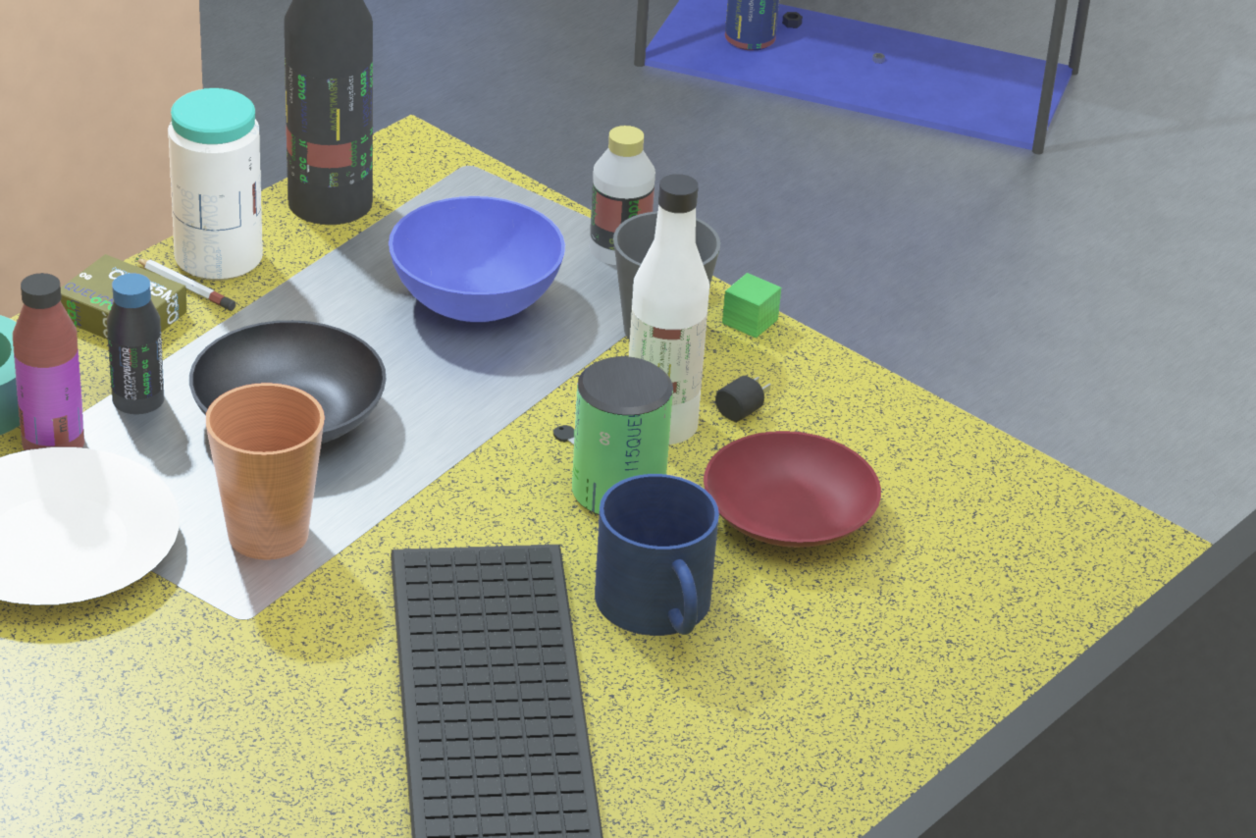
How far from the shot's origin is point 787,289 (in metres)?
3.86

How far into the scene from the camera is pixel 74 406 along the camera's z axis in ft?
7.57

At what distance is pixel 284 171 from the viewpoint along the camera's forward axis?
13.199 ft

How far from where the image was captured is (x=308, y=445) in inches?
85.91

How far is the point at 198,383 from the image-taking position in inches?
93.31

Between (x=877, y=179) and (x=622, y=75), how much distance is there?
43.5 centimetres

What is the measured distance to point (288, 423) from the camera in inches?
88.42

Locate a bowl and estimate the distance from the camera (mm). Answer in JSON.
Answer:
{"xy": [295, 363], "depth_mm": 2427}

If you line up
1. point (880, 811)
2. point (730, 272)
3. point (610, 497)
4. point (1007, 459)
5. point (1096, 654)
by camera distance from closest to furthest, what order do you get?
point (1096, 654)
point (880, 811)
point (610, 497)
point (1007, 459)
point (730, 272)

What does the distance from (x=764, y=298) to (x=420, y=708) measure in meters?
0.57

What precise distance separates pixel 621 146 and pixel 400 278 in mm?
223

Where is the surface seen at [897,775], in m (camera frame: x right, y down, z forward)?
(0.192, 0.254, 2.091)

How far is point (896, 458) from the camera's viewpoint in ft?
7.83

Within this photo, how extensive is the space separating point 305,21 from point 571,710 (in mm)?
716

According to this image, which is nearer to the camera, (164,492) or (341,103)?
(164,492)

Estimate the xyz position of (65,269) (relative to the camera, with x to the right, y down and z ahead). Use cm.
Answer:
(-56.8, -15.1, 296.7)

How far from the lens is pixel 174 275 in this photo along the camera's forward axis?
99.35 inches

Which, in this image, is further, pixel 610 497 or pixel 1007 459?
pixel 1007 459
